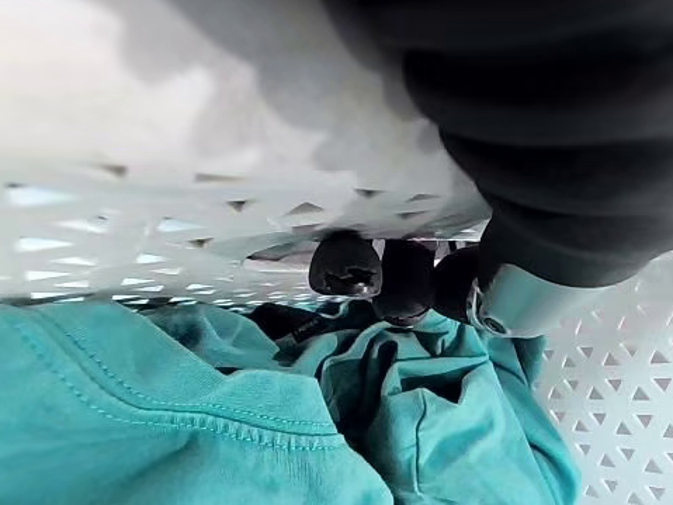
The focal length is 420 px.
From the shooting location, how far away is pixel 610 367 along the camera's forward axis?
187mm

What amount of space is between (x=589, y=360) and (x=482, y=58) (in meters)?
0.194

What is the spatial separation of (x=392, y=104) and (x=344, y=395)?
140mm

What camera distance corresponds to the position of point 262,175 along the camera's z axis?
6.7 cm

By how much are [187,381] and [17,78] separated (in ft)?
0.320

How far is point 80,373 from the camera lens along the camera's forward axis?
0.379 feet

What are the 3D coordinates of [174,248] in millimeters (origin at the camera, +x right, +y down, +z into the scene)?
(-38, -1, 102)

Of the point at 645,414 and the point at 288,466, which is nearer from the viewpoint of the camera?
the point at 288,466

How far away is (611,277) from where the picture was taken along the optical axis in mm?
76

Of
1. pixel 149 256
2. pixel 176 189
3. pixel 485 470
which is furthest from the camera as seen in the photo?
pixel 485 470

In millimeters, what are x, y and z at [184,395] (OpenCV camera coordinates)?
(-42, 40, 123)

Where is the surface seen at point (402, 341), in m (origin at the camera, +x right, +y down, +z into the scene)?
(0.027, 0.036, 0.170)

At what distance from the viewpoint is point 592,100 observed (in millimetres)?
45

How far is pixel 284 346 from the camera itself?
17.3 cm

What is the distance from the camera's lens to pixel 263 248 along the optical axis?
0.367 feet

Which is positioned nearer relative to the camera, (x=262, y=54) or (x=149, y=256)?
(x=262, y=54)

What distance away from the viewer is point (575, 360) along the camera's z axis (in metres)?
0.201

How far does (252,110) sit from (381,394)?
13.9 centimetres

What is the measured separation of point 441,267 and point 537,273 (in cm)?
4.6

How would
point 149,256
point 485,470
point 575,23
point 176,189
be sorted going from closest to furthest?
point 575,23, point 176,189, point 149,256, point 485,470

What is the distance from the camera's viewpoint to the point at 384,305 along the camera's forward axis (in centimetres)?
12.8

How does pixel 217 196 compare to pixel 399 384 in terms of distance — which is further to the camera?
pixel 399 384

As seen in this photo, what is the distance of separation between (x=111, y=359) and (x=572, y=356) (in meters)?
0.196
